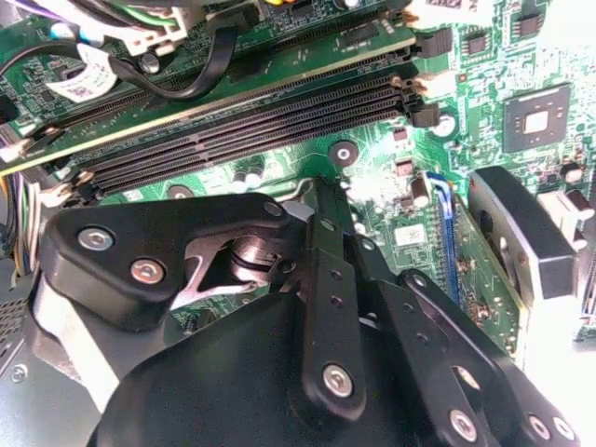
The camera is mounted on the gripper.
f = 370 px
The surface at 555,34 appears at a camera distance of 11.7 centimetres.
Depth-wise, of the surface at 251,362 and the surface at 170,42, the nearer is the surface at 251,362.
Between the surface at 159,325 and the surface at 521,291, the one that comes first in depth is the surface at 159,325.
From the viewpoint of this photo, the surface at 252,393 is 6.3 centimetres away.
Seen from the camera, the surface at 484,29 lies at a depth of 11.8 centimetres.
